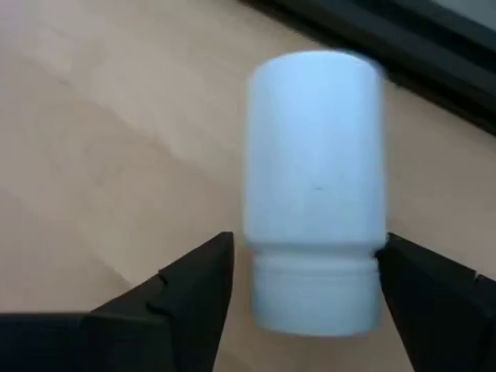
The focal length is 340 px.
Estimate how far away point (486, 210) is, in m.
0.110
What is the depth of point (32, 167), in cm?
12.9
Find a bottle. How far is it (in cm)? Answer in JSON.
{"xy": [314, 172], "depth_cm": 8.8}
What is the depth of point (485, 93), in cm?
10.2
